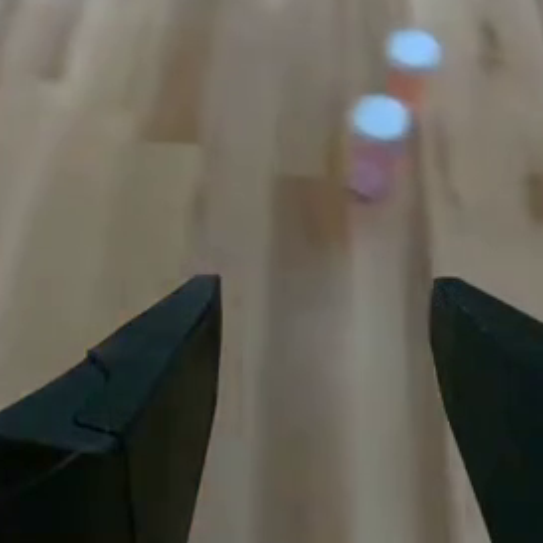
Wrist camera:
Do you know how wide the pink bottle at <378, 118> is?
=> A gripper closing on the pink bottle at <378, 118> needs an opening of about 25 mm.
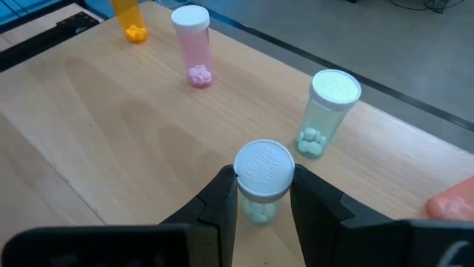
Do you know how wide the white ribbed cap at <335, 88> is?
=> A gripper closing on the white ribbed cap at <335, 88> needs an opening of about 26 mm.
